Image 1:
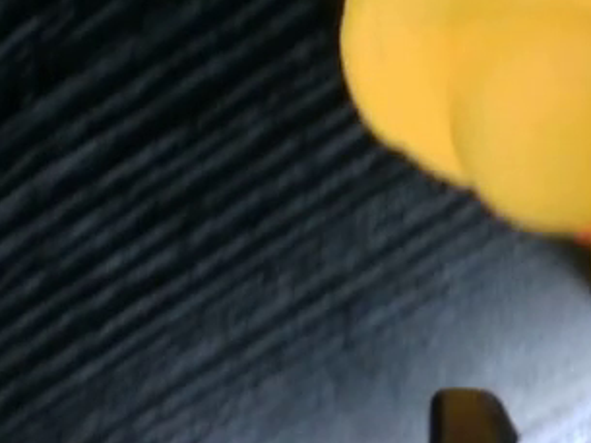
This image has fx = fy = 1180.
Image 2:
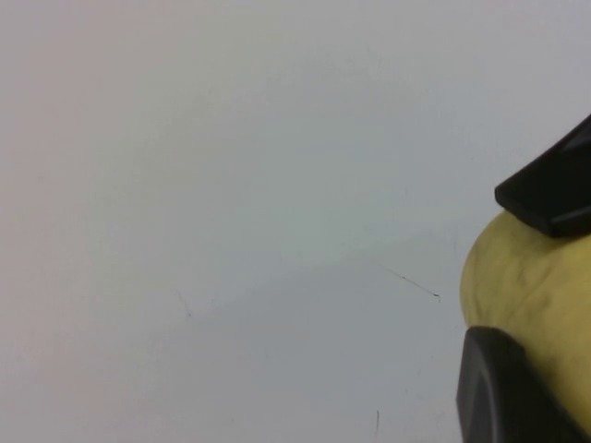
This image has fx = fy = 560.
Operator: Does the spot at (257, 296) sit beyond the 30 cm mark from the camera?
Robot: yes
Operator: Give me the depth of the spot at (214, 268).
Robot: 51.6 cm
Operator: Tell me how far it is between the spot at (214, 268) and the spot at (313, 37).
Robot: 22.2 cm
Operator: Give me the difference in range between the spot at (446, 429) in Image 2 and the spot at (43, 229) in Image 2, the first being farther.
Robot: 12.7 cm
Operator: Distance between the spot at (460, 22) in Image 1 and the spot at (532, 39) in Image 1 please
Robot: 1.6 cm
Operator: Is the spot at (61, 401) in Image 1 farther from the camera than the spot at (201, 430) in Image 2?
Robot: no
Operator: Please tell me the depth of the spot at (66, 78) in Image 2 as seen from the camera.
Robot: 45.6 cm
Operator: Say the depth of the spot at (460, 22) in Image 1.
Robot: 17.1 cm
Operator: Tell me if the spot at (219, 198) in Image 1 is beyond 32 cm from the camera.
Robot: no
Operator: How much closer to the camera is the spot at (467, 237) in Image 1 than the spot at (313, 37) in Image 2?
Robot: 27.7 cm
